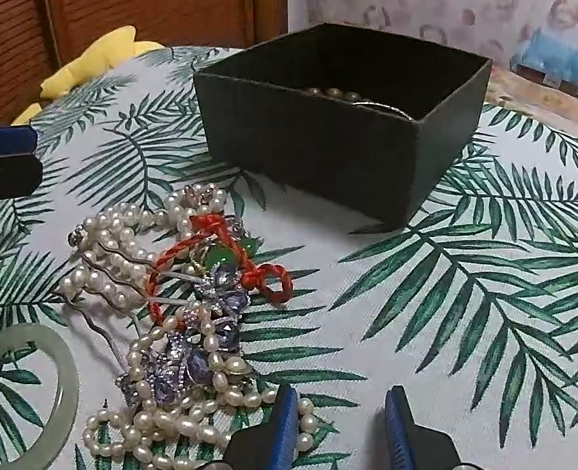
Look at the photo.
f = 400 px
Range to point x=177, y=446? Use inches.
4.5 inches
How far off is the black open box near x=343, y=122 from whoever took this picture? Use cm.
16.3 centimetres
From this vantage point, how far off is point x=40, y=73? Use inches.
31.7 inches
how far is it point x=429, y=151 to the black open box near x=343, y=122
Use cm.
4.0 centimetres
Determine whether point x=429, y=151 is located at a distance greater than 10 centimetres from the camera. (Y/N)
Y
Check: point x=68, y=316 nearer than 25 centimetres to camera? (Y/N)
Y
